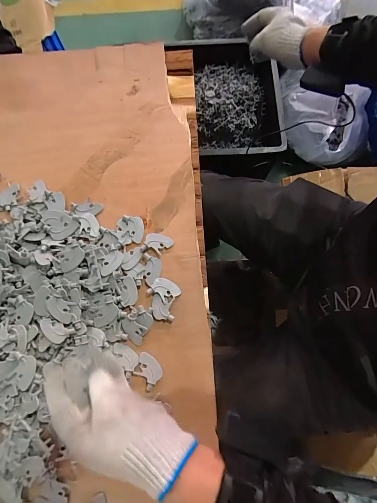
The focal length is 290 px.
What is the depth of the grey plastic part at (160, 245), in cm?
45.2
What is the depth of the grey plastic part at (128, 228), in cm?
45.5
